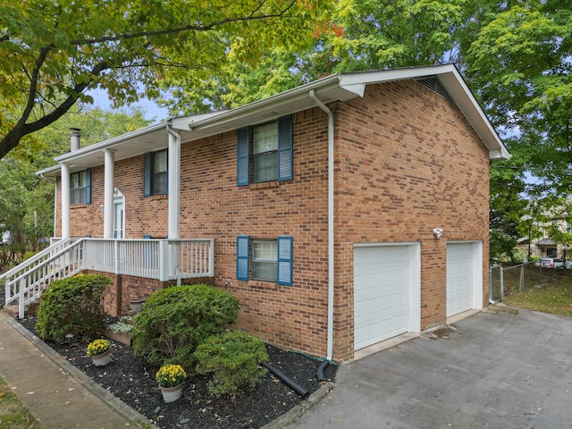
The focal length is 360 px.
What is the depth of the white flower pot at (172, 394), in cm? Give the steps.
Opposite edges: (159, 387), (183, 387)
Real span ≈ 33.6 cm
Span in the image = 183 − 159 = 24 px
Depth = focal length × real span / span in the image = 360 × 33.6 / 24 = 504.0 cm
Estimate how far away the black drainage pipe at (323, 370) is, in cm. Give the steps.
Opposite edges: (325, 360), (318, 382)
Real span ≈ 38.1 cm
Span in the image = √((325 − 318)² + (382 − 360)²) = 23 px
Depth = focal length × real span / span in the image = 360 × 38.1 / 23 = 596.3 cm
